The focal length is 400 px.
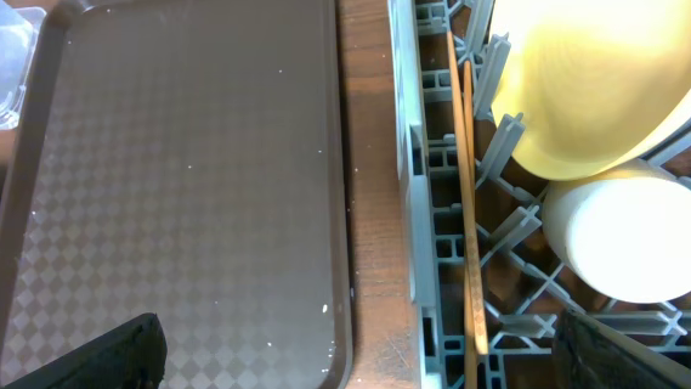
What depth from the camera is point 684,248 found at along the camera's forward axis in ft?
0.539

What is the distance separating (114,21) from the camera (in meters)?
0.403

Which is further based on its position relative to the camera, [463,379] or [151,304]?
[151,304]

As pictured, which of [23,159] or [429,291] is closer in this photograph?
[429,291]

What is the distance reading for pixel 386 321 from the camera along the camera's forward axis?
27.7 cm

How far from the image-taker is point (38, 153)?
366 millimetres

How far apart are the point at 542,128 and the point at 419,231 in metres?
0.122

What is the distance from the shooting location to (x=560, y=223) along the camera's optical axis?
193 mm

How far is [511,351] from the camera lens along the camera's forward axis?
0.805ft

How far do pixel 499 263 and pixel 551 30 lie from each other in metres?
0.153

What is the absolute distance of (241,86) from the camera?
0.356 m

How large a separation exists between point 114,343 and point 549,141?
0.815 feet

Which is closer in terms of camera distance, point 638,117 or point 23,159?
point 638,117

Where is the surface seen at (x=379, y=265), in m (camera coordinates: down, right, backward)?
(0.053, 0.025, -0.290)

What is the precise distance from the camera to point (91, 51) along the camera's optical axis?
0.396 meters

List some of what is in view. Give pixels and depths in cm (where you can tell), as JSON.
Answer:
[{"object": "grey lattice plastic rack", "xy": [406, 204]}, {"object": "thin chopsticks", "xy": [466, 229], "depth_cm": 26.4}, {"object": "round yellow plate", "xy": [609, 69], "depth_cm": 20.5}, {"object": "large dark brown serving tray", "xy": [185, 168], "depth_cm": 33.9}]

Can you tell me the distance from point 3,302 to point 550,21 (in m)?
0.461

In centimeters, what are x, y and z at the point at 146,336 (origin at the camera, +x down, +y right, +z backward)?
(3.1, -4.3, -8.6)
